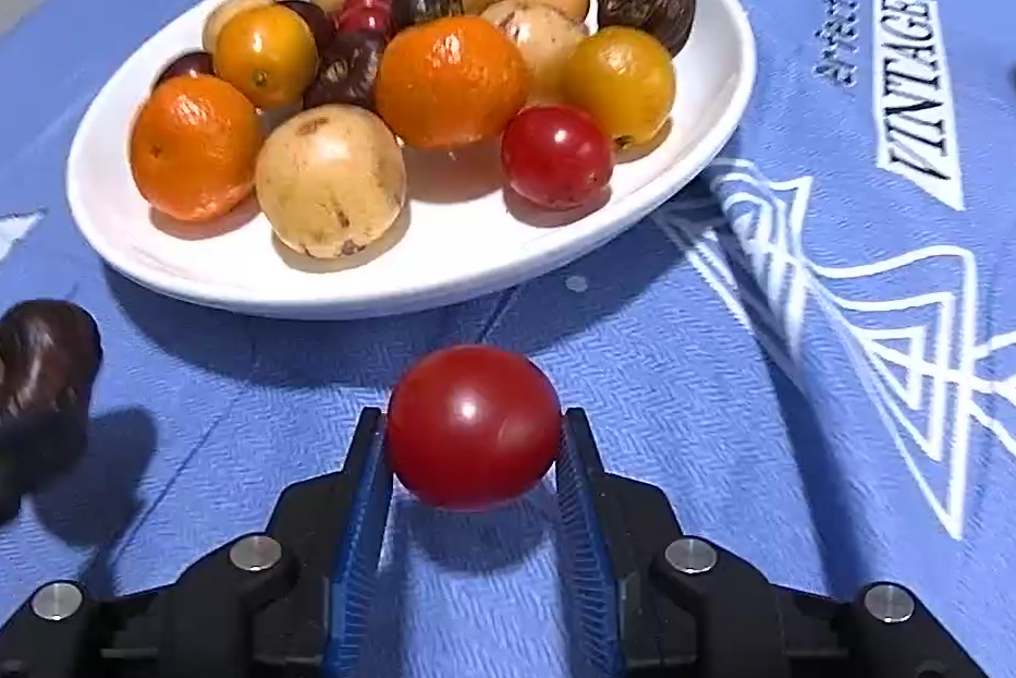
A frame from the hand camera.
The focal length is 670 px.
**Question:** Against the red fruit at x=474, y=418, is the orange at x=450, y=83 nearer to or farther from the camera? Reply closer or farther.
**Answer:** Farther.

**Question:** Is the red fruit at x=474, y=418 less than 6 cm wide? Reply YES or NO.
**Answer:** YES.

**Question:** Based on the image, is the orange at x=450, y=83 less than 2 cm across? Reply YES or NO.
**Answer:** NO.

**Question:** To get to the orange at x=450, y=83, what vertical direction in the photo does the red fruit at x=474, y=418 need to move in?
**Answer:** Up.

